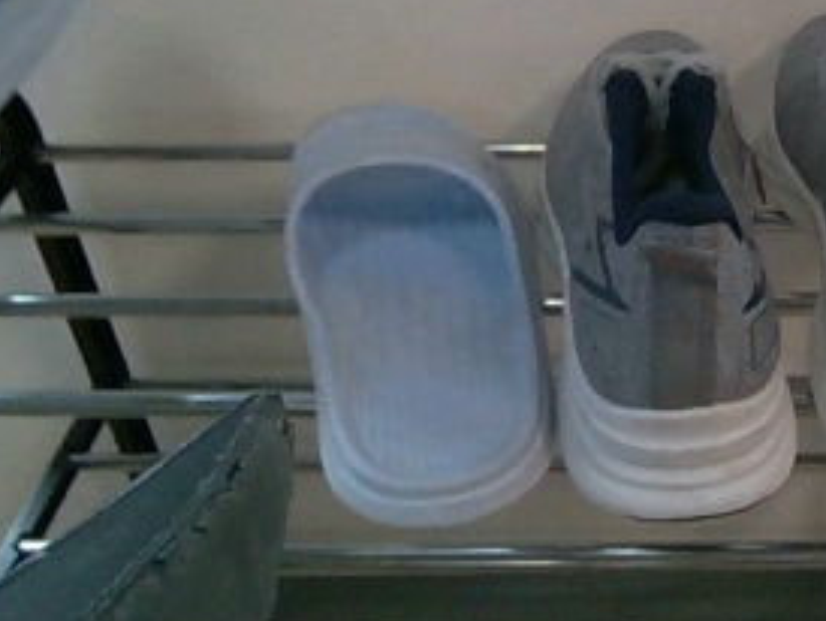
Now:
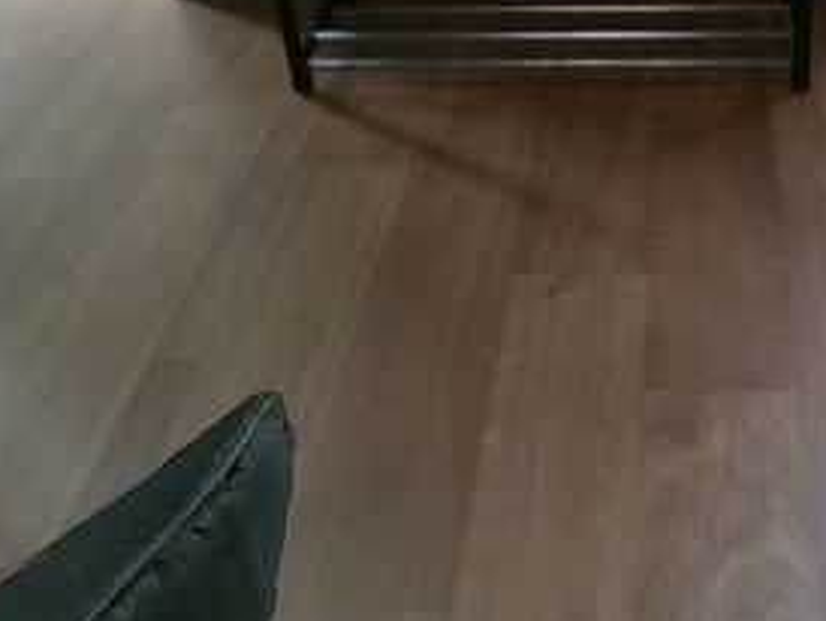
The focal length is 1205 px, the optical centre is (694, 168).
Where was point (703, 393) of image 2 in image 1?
hidden
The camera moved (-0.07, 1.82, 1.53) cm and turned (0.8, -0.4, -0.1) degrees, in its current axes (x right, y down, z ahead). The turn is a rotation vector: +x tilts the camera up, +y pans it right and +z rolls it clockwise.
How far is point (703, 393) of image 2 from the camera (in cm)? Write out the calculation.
In image 1: hidden, so can't triangulate
Depth by eye ≈ 85.5 cm
